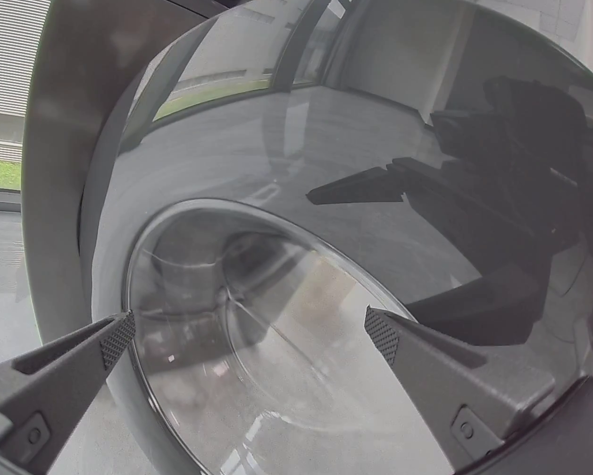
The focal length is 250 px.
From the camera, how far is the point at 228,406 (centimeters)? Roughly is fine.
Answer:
about 56 centimeters
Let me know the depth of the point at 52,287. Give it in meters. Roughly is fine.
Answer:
about 0.22 meters
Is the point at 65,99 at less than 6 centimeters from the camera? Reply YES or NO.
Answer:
NO
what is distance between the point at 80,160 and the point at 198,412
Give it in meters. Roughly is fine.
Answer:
about 0.60 meters
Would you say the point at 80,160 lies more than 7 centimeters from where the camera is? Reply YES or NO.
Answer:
YES
